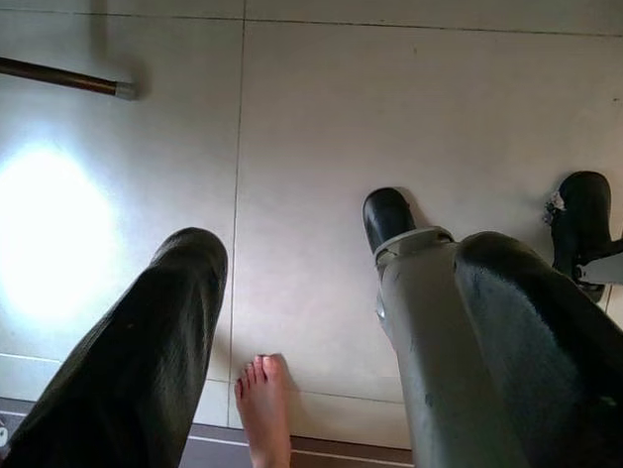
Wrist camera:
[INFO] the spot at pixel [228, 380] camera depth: 71.1 cm
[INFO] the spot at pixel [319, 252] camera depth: 65.0 cm
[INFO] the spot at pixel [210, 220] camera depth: 66.4 cm
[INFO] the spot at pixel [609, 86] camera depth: 56.6 cm
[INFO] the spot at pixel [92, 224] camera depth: 68.8 cm
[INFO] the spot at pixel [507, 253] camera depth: 8.7 cm
